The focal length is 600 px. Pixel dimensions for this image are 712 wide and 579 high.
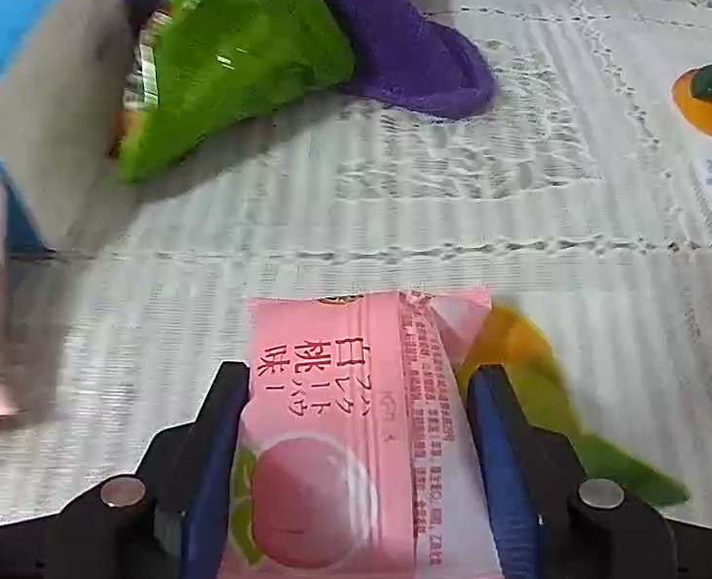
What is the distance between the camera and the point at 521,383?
5.20 inches

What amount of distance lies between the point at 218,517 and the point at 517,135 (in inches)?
5.57

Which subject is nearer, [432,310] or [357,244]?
[432,310]

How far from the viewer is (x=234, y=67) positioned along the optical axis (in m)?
0.158

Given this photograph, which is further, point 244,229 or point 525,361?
point 244,229

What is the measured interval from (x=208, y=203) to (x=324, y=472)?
0.324 ft

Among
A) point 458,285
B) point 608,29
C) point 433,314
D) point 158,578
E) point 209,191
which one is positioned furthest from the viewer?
point 608,29

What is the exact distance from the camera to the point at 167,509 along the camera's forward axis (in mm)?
77

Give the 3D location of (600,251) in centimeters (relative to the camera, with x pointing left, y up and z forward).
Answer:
(-6.5, 0.9, 15.0)

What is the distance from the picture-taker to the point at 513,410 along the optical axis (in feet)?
0.330

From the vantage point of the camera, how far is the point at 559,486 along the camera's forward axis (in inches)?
3.21

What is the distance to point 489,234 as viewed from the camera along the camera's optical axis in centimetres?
15.6

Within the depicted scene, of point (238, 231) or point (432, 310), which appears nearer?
point (432, 310)

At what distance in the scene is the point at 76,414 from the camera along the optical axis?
135mm

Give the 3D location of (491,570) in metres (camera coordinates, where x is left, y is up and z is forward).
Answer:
(-0.022, -0.048, 0.091)

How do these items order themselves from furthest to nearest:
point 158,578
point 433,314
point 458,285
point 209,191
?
point 209,191 → point 458,285 → point 433,314 → point 158,578

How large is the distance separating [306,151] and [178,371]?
79 millimetres

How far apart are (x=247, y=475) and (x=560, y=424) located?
0.226 ft

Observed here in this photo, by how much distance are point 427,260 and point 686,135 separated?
10.3 centimetres

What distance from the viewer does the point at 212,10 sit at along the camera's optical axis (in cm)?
14.9

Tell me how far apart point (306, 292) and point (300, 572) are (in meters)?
0.075

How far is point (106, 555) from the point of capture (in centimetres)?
6.7

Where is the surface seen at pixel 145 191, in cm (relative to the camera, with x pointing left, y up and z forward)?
(6.6, 3.0, 17.6)
